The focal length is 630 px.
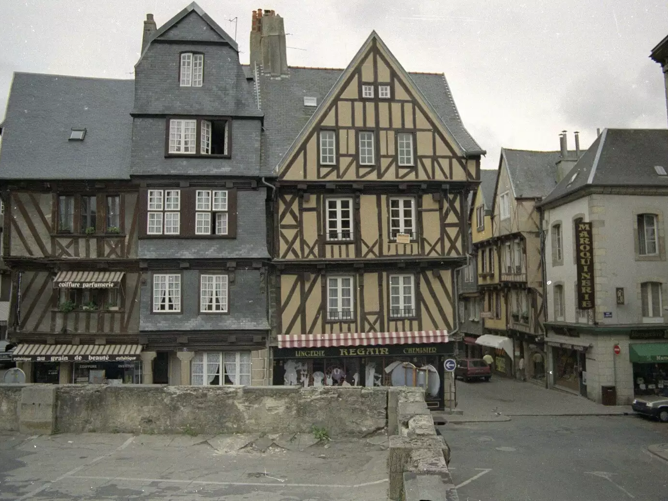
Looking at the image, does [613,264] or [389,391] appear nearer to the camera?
[389,391]

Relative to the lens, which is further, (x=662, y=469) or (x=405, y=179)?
(x=405, y=179)

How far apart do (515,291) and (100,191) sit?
70.1ft

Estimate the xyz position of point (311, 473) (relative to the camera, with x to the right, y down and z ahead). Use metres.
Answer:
(-0.31, 3.14, 8.91)

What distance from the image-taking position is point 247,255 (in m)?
20.9

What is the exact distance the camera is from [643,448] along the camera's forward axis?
17.3 m

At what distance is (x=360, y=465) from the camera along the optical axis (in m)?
9.31

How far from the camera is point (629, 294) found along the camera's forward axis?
25.7 metres

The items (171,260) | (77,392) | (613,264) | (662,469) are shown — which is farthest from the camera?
(613,264)

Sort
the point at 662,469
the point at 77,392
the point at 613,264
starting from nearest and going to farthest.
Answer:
the point at 77,392 < the point at 662,469 < the point at 613,264

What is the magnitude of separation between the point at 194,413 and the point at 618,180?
2136cm

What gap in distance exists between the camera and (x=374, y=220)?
72.2 feet

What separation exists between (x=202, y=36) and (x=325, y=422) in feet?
52.1

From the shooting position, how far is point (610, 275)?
25689mm

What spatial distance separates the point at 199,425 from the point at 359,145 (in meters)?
13.5

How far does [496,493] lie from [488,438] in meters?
6.26

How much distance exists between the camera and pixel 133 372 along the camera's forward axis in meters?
21.0

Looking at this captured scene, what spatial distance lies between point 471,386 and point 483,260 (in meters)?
9.12

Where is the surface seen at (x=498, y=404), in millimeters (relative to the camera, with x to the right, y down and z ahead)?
(6576, 6149, 25198)

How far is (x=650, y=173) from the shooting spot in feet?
86.6

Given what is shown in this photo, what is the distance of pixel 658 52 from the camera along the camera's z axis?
16872 millimetres

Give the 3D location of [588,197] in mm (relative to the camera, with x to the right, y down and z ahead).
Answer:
(10468, -2186, 25969)
